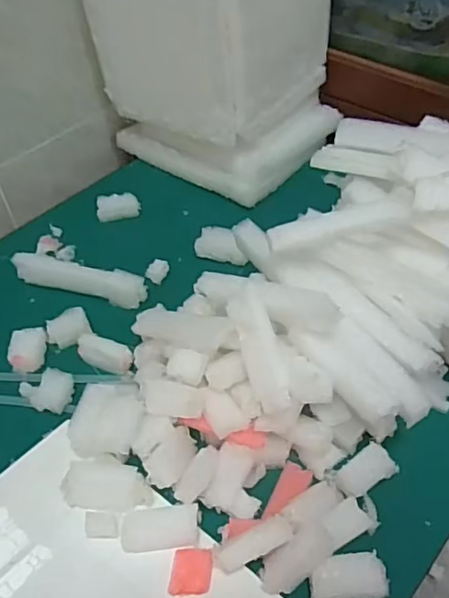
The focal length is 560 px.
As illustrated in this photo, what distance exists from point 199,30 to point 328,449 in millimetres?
450

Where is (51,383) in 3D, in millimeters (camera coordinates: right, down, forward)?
(-159, 81, 527)

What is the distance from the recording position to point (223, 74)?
2.116ft

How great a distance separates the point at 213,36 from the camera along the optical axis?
624 mm

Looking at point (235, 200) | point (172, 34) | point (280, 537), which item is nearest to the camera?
point (280, 537)

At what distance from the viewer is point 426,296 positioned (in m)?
0.460

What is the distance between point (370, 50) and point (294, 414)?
595 mm

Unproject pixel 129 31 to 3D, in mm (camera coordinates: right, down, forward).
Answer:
(-105, -298, 694)

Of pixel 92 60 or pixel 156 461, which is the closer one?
pixel 156 461

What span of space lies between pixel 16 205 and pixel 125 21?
0.254 meters

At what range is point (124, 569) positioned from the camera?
1.321 feet

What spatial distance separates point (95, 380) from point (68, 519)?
139 mm

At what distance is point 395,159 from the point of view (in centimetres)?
51.1

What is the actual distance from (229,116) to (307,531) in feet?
1.561

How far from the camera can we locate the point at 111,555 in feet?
1.346

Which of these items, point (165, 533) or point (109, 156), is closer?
point (165, 533)

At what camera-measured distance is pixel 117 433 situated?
457mm

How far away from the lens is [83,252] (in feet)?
2.236

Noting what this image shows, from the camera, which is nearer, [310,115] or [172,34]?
[172,34]

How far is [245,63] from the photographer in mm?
646

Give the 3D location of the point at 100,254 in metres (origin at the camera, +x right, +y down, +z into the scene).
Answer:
(-0.142, -0.047, 0.676)

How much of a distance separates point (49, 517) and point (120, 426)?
90 millimetres

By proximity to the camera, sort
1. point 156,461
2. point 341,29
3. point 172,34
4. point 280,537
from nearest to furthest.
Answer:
1. point 280,537
2. point 156,461
3. point 172,34
4. point 341,29
